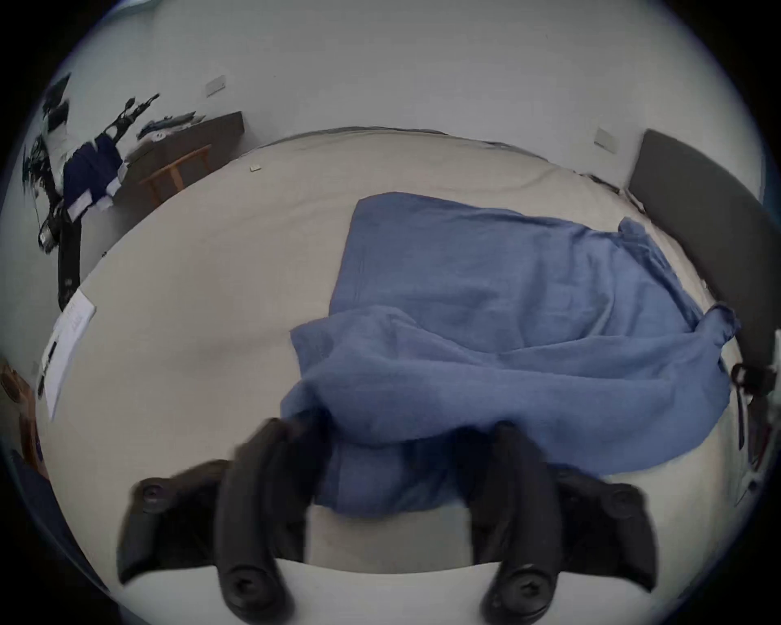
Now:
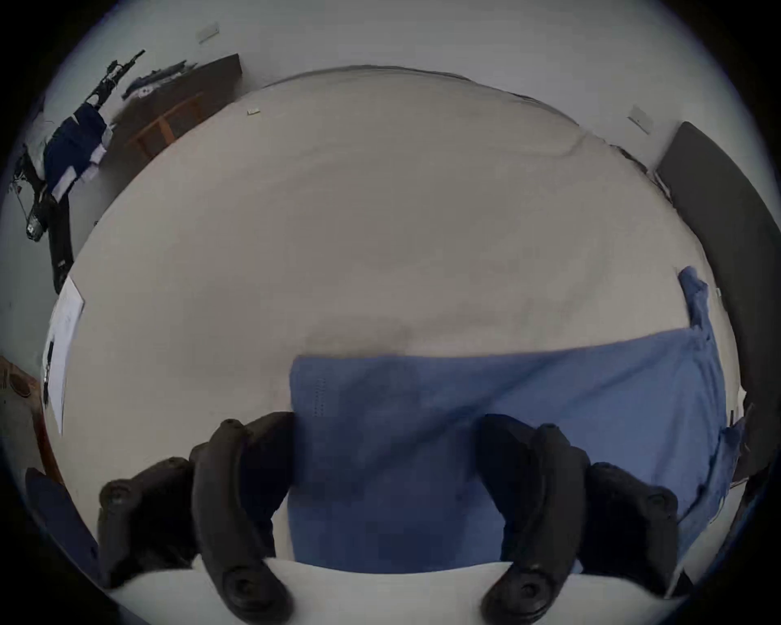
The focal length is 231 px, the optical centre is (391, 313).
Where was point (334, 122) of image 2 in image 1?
[321, 180]
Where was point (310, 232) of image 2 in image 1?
[295, 259]
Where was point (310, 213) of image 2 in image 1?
[296, 246]
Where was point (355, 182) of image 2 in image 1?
[331, 225]
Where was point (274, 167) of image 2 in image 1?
[271, 215]
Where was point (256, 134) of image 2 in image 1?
[258, 188]
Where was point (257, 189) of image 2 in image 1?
[258, 230]
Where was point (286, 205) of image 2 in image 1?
[279, 241]
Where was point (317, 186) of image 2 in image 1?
[303, 229]
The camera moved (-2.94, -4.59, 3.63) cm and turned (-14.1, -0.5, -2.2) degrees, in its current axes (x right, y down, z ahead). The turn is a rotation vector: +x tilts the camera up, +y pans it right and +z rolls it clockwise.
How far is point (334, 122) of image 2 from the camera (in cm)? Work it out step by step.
In image 1: (321, 180)
Lens distortion: too large to triangulate
Depth ≈ 24.6 cm
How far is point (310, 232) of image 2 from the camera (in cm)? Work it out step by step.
In image 1: (295, 259)
Lens distortion: small
Corrected for the turn = (295, 259) rotated by (14.1, 0.5, 2.2) degrees = (292, 190)
Disparity in y = 190 − 232 = -42 px
Pixels from centre = 190 − 313 = -123 px
Depth = (focal length × move down − pixels from centre × move ahead) / disparity = (231 × (-4.59) − (-123) × 3.63) / (-42) = (-1060.29 − (-446.49)) / (-42) = -613.8 / (-42) = 14.6 cm
